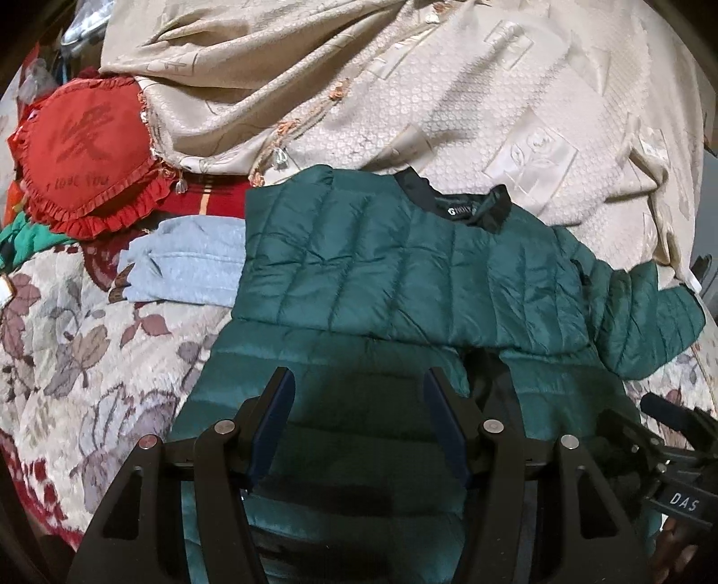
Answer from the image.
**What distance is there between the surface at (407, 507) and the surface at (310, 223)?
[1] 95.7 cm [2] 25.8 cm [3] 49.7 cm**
2

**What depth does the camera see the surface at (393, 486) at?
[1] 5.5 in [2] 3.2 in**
1

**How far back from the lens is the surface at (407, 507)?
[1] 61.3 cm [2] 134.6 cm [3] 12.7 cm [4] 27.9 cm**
3

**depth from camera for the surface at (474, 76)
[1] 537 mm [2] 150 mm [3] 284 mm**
3

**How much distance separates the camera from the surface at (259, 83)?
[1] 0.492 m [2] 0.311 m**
2

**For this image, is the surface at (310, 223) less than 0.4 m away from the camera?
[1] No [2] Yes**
2

